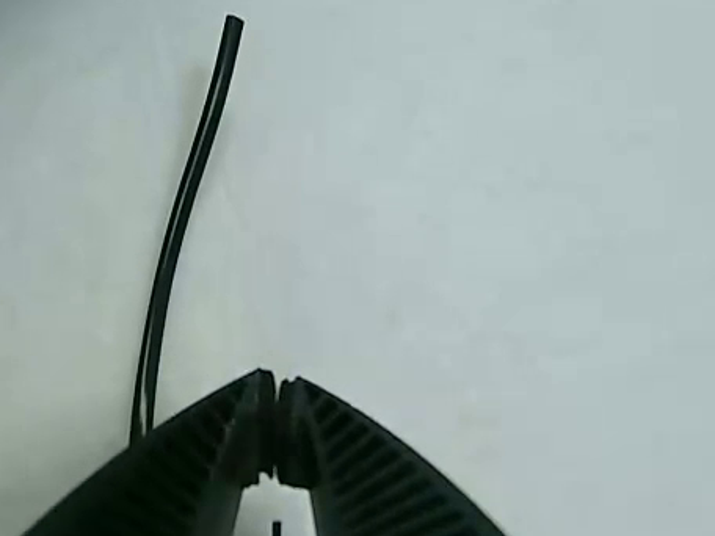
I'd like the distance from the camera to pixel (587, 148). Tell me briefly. The depth of pixel (587, 148) is 20.7 centimeters.
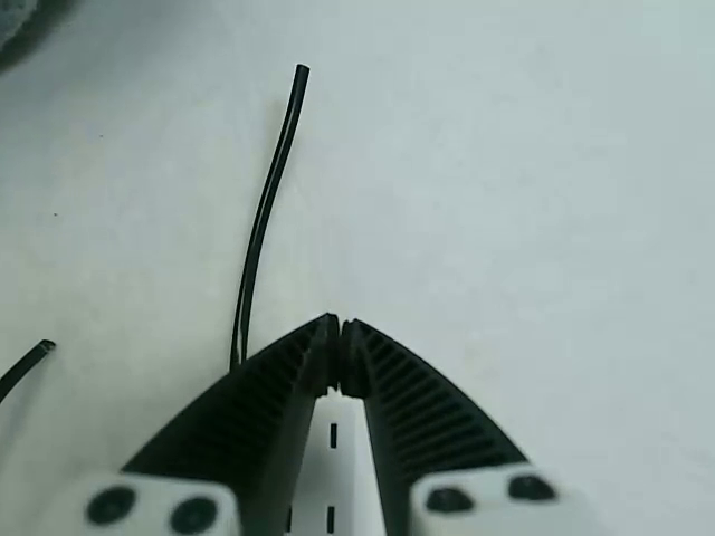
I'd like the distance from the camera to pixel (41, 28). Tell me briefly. The depth of pixel (41, 28) is 24.1 centimeters.
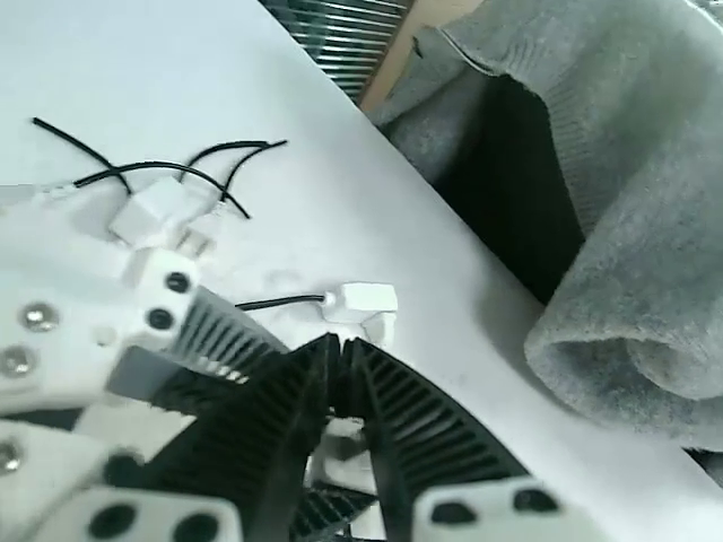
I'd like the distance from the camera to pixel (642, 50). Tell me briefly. The depth of pixel (642, 50) is 33.2 centimeters.
